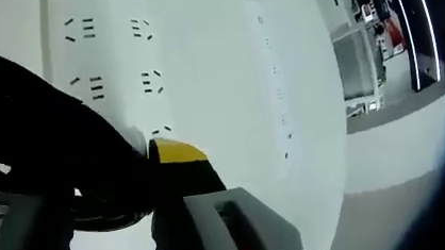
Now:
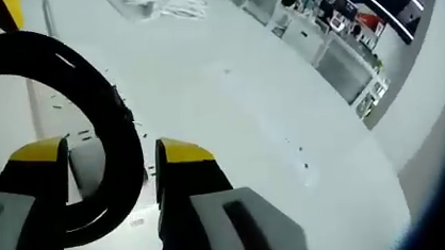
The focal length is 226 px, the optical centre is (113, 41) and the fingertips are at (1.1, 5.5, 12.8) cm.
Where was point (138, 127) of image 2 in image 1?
[156, 79]
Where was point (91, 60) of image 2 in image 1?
out of view
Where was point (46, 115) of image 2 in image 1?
[56, 48]
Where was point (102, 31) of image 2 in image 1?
out of view
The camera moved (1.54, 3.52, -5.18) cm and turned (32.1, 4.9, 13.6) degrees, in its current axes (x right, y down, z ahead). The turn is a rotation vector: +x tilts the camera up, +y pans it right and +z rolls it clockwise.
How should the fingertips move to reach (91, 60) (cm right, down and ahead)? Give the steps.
In image 1: out of view, so can't triangulate
Estimated depth: about 25.1 cm
Right of the camera: about -2.6 cm
Down from the camera: about 2.1 cm
Offset = (right, down, depth) - fingertips = (-2.6, 2.1, 25.1) - (1.1, 5.5, 12.8) = (-3.7, -3.4, 12.3) cm
Between the fingers? no
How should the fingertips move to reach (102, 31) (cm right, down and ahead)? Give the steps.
In image 1: out of view, so can't triangulate
Estimated depth: about 37.4 cm
Right of the camera = (x - centre x) * depth / focal length = (102 - 113) * 37.4 / 226 = -1.8 cm
Down from the camera = (y - centre y) * depth / focal length = (31 - 41) * 37.4 / 226 = -1.7 cm
Offset = (right, down, depth) - fingertips = (-1.8, -1.7, 37.4) - (1.1, 5.5, 12.8) = (-2.9, -7.2, 24.6) cm
Between the fingers? no
